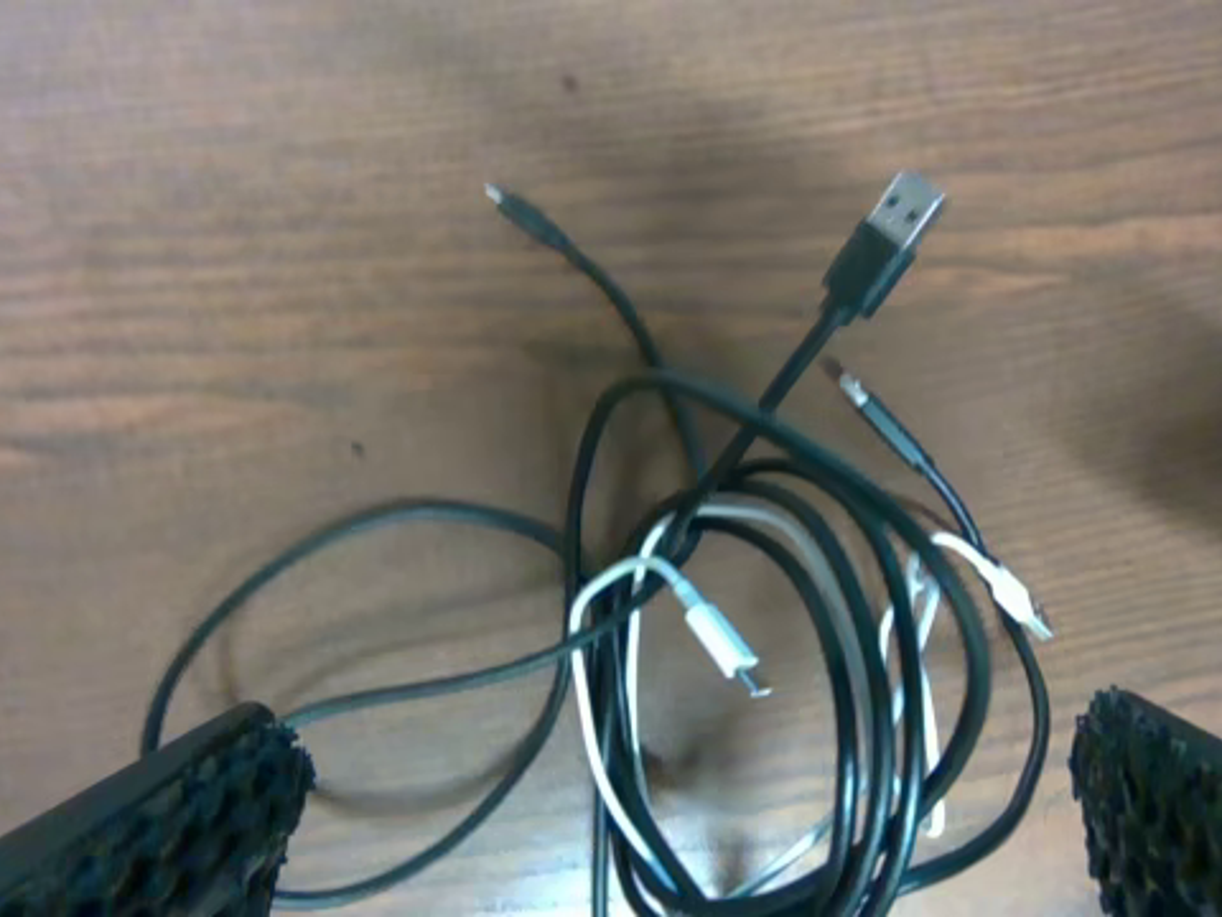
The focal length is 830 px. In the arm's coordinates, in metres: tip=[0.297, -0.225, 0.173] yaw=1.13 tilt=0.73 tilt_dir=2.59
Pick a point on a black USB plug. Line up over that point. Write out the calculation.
Black USB plug: pixel (871, 263)
Going straight down, the gripper lands at: (626, 710)
Error right in the image: about 0.087 m
Error up in the image: about 0.159 m
Image right, in the arm's axes = (cos(yaw), sin(yaw)) = (cos(1.13), sin(1.13)) = (0.427, 0.904)
Image up, in the arm's axes = (-sin(yaw), cos(yaw)) = (-0.904, 0.427)
Move = error right * image right + error up * image up = 0.087 * (0.427, 0.904) + 0.159 * (-0.904, 0.427) = (-0.107, 0.147) m
Goal = tip + move = (0.297, -0.225) + (-0.107, 0.147) = (0.190, -0.078) m
Length of the move = sqrt((-0.107)^2 + 0.147^2) = 0.182 m
Lined up before moving (within 0.02 m)? 0.182 >= 0.02, so no
